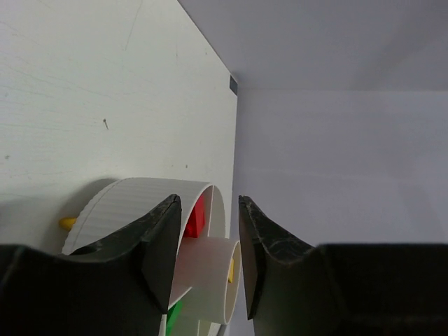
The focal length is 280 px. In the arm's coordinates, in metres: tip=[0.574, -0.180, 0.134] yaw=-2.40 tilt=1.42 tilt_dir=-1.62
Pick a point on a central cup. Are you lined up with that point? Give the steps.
Central cup: at (208, 269)
Where the gripper would land if lowered straight down: (37, 192)
Offset right in the picture ≈ 0.034 m
Offset up in the picture ≈ -0.057 m
Picture right, in the arm's axes = (cos(yaw), sin(yaw)) = (cos(-2.40), sin(-2.40)) = (-0.737, -0.675)
Picture up, in the arm's axes = (-sin(yaw), cos(yaw)) = (0.675, -0.737)
Move = offset right × picture right + offset up × picture up = 0.034 × (-0.737, -0.675) + (-0.057) × (0.675, -0.737) = (-0.064, 0.019) m
New position = tip + move = (0.574, -0.180) + (-0.064, 0.019) = (0.510, -0.161) m
Length of the move = √((-0.064)² + 0.019²) = 0.067 m
Lined up (within 0.02 m)? 0.067 ≥ 0.02, so no
